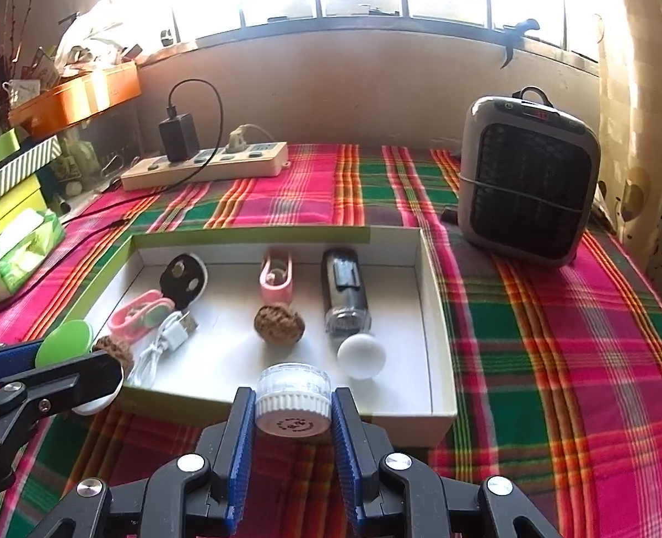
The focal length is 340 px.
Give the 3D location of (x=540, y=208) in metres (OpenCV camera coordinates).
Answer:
(0.166, -0.052, 0.229)

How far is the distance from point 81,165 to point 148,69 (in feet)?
0.77

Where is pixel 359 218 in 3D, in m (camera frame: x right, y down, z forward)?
(0.028, -0.049, 0.326)

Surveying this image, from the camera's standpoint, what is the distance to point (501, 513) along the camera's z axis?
0.174 feet

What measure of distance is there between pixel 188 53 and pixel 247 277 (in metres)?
0.53

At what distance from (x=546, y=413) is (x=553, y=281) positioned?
0.14 metres

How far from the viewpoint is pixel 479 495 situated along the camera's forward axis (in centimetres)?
6.2

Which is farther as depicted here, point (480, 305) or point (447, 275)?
point (447, 275)

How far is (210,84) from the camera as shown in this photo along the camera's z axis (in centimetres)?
53.4

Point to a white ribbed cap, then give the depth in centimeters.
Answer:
(294,405), 10.0 centimeters

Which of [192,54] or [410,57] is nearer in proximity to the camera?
[410,57]

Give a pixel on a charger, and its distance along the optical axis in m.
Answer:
(178,136), 0.421 m

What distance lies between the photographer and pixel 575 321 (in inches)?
8.37

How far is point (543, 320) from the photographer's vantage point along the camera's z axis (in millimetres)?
215

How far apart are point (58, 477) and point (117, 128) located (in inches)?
24.43

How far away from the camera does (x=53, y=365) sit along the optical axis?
88 millimetres

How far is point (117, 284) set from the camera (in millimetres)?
237

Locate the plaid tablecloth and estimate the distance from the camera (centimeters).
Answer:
[568, 384], 17.0 centimeters

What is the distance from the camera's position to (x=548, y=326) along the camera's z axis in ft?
0.69

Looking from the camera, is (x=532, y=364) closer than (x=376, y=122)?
Yes

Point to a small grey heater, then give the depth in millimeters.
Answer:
(529,179), 224 millimeters
